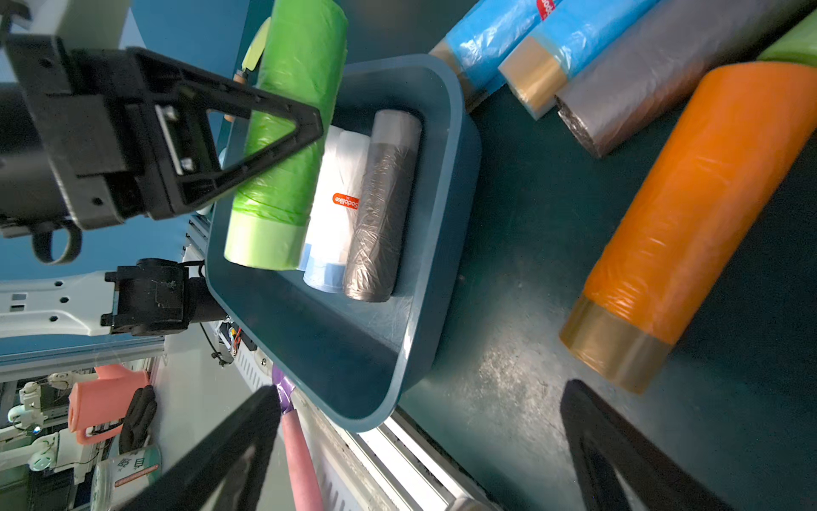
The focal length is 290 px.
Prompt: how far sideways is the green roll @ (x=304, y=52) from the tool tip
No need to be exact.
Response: 6 centimeters left.

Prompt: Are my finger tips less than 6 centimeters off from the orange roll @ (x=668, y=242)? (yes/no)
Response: No.

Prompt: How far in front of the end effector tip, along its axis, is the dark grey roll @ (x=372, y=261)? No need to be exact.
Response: 15 centimeters.

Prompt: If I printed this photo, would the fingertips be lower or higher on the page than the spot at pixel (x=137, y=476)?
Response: Higher.

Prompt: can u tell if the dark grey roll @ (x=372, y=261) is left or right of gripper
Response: Left.

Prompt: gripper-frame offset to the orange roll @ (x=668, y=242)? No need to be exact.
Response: 12 centimeters right, 3 centimeters up and 6 centimeters forward.

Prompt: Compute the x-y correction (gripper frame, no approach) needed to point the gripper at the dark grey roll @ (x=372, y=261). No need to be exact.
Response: 3 centimeters left and 3 centimeters down.

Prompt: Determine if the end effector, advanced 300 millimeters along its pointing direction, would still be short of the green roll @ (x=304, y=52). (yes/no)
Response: No.

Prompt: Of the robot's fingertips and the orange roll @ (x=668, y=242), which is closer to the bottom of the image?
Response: The robot's fingertips.

